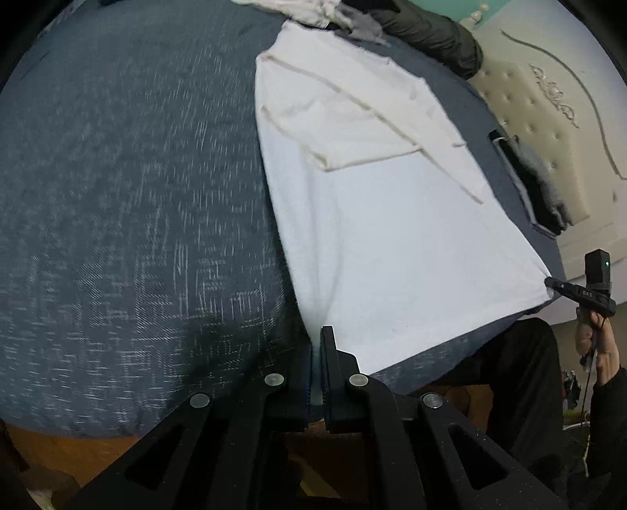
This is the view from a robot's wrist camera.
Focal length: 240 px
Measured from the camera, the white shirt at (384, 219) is 258 mm away.
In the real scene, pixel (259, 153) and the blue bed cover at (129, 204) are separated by 129 mm, point to point.
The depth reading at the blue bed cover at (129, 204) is 150 mm.
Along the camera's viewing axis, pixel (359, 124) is 300 mm out.
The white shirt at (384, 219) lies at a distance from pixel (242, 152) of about 166 mm.
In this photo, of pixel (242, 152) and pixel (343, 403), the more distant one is pixel (242, 152).
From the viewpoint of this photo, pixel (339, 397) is 74 mm away.
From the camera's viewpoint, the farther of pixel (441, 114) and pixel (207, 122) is pixel (441, 114).
